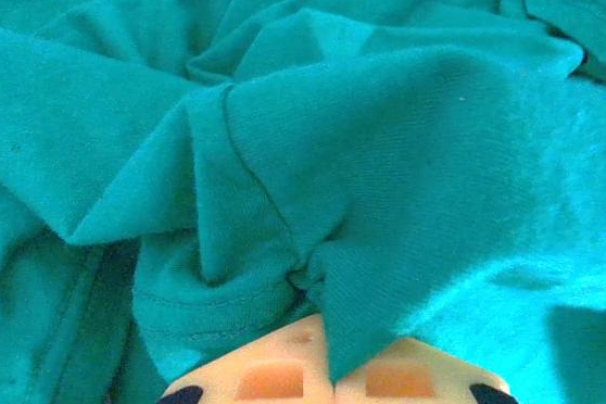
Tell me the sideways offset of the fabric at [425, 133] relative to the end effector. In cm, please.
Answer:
Laterally, the fabric at [425, 133] lies away from the gripper tips by 1.4 cm right.
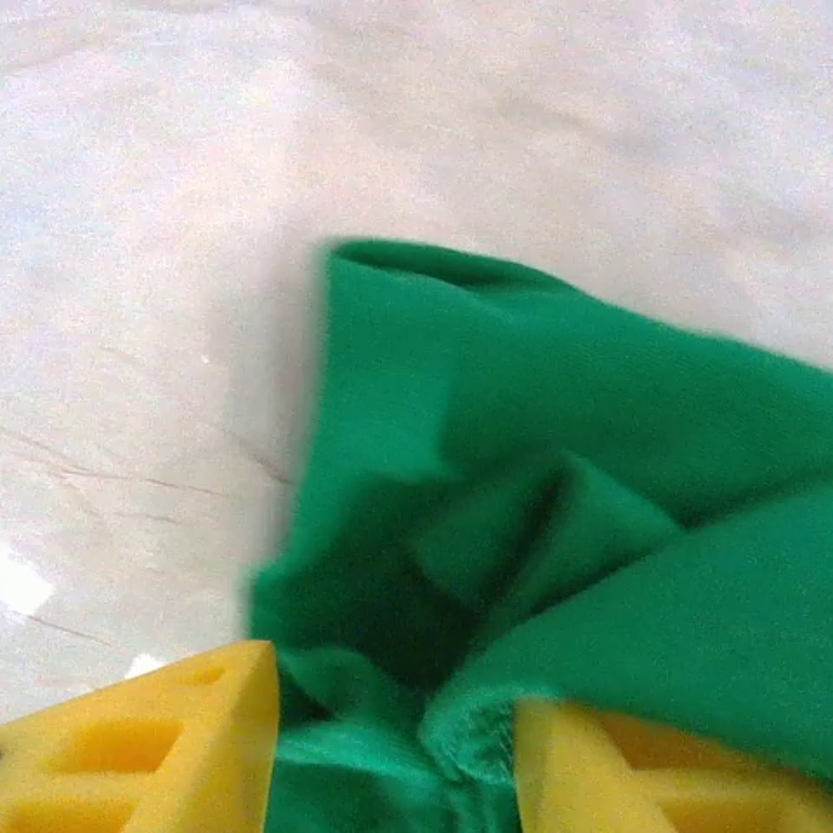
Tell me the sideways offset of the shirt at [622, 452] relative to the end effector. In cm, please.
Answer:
Laterally, the shirt at [622, 452] lies away from the gripper tips by 4.0 cm right.
